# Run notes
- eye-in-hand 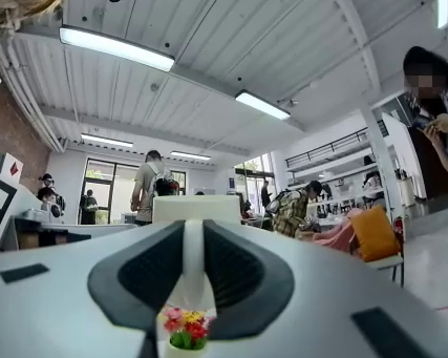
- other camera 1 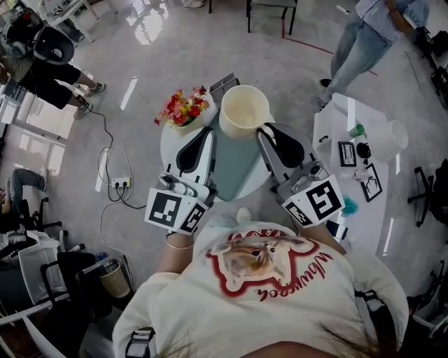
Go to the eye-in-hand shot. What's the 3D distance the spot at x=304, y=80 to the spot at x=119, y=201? ~5.79 m
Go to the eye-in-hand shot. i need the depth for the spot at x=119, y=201 ~4.51 m
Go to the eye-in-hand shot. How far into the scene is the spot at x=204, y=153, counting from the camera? ~4.78 m
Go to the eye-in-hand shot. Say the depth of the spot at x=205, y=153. ~4.87 m
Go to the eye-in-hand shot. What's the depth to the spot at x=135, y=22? ~0.99 m
